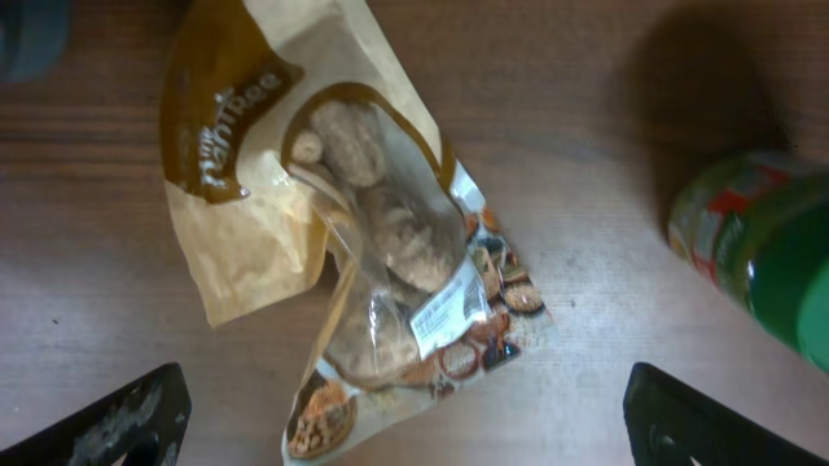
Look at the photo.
When the gripper slides sideways to push the green-lidded jar, which side of the gripper trails, right or left, from the camera's view? -> Left
Would the green-lidded jar appear on the right or left if this photo were shown unmirrored? -> Right
